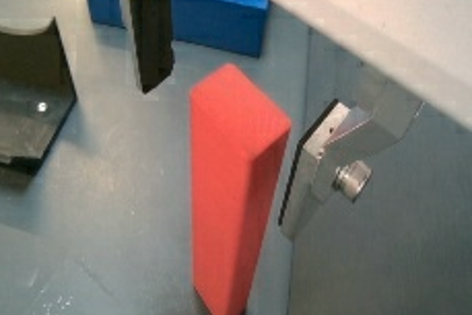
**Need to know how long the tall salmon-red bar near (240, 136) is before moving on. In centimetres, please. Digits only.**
13.7

